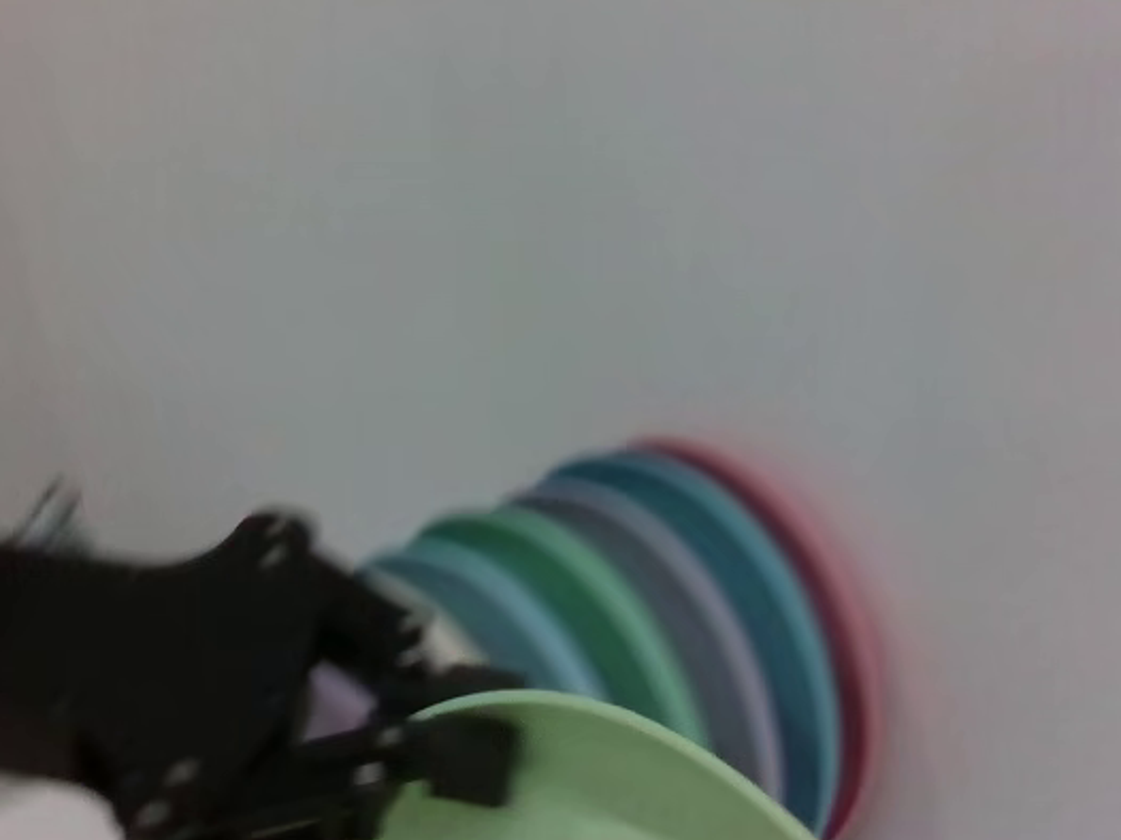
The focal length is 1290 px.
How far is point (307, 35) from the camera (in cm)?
63.7
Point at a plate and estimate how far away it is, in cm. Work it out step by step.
Position in the image: (567, 576)
Opposite edges: (476, 516), (695, 705)
Size in the image = √((695 - 476)² + (705 - 516)²) = 289 px
Actual size ≈ 10.4 cm
Distance = focal length × actual size / size in the image = 1290 × 10.4 / 289 = 46.4 cm
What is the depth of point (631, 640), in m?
0.442
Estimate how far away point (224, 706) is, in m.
0.320
